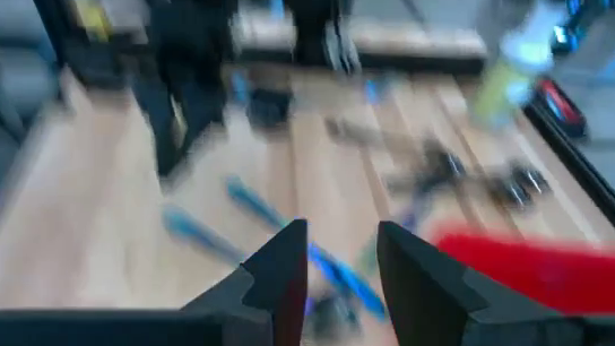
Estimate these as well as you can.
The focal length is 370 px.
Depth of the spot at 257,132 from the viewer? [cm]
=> 50.7 cm.
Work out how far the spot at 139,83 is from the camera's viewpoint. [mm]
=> 301 mm.
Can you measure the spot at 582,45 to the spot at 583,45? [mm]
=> 13 mm.
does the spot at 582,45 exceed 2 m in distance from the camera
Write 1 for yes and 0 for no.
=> 1
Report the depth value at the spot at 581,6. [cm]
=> 284.0 cm.
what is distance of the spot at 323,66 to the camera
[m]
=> 0.619 m.
